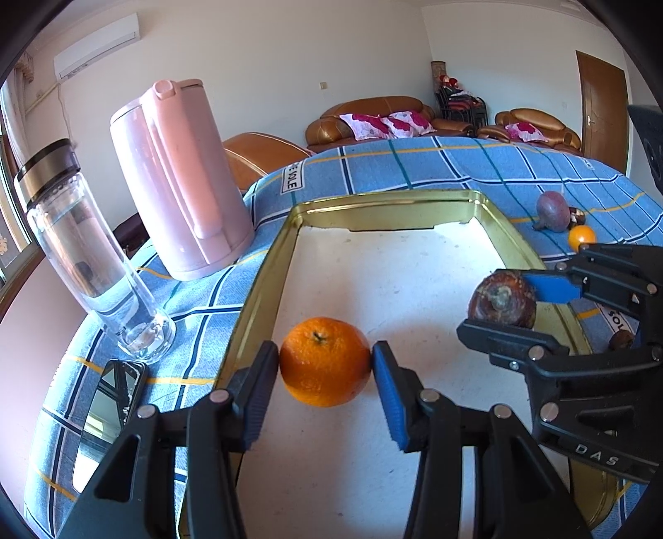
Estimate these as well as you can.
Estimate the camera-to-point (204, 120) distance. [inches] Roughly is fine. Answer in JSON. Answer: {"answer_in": 8}
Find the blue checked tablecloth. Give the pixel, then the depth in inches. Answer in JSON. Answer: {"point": [477, 166], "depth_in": 12}
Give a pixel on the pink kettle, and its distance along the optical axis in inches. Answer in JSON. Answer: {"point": [182, 178], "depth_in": 7}
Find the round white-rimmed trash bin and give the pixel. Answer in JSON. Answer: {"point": null}
